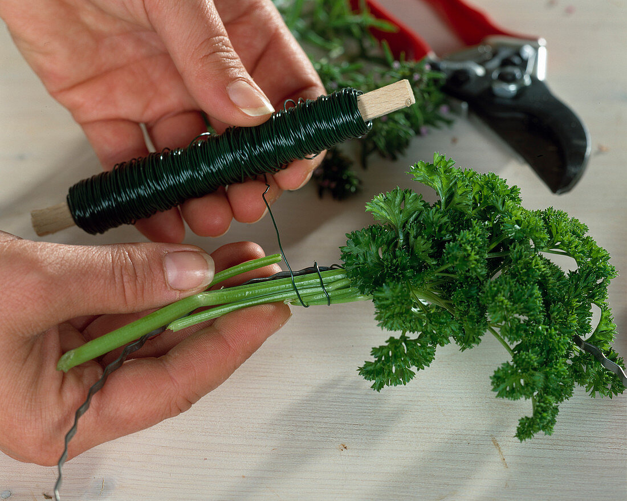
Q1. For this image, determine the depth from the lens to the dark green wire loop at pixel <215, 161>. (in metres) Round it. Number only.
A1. 0.27

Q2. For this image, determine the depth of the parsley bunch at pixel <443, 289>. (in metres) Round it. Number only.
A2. 0.25

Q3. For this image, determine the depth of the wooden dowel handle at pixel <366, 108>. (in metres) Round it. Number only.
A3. 0.25

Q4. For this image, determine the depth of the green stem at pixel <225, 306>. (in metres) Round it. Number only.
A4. 0.26

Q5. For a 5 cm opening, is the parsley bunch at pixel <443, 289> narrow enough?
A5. nope

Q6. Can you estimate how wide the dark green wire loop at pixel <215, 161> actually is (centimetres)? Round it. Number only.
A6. 2

